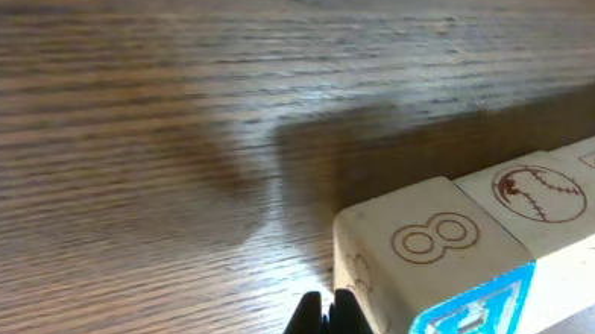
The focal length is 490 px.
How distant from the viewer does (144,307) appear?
10.1cm

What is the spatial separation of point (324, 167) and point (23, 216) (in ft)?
0.174

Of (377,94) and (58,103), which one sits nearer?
(58,103)

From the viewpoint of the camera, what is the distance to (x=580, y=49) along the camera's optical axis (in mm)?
112

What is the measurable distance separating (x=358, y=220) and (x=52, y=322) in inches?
2.40

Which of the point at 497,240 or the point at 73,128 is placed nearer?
the point at 73,128

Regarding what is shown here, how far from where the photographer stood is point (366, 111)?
0.318 ft

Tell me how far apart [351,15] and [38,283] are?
0.071m

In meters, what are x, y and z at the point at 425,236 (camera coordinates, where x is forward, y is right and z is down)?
(0.100, 0.026, 0.014)

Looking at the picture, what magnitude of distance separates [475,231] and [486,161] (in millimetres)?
27

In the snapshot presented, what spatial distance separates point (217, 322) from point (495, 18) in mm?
88

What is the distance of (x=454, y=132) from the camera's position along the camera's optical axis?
110 mm

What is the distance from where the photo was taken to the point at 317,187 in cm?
10.2

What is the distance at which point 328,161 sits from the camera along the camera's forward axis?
0.100 meters

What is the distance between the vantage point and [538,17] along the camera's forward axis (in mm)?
102

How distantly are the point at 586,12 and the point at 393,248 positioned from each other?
7.1cm

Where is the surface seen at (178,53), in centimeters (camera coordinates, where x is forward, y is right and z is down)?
(7.6, -1.8, -1.7)

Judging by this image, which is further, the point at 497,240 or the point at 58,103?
the point at 497,240

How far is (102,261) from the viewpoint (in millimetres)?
91

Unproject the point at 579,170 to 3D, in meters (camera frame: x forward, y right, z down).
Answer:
(0.118, 0.070, 0.001)

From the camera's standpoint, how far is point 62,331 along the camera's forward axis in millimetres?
96
